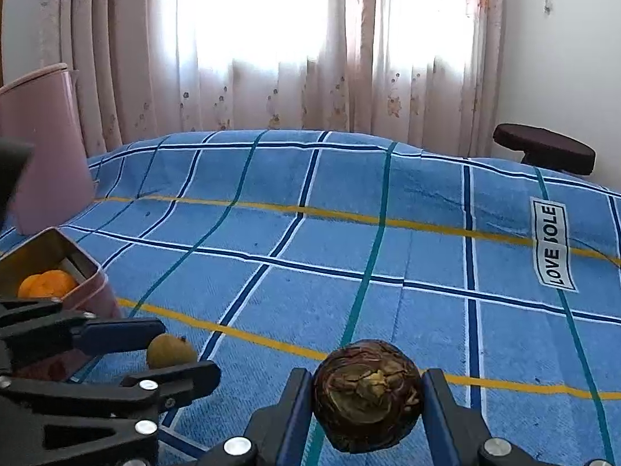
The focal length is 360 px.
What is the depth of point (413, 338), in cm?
21.1
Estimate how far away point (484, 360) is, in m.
0.196
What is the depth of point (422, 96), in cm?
163.9
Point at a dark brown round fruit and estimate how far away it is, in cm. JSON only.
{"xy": [367, 397], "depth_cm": 10.5}
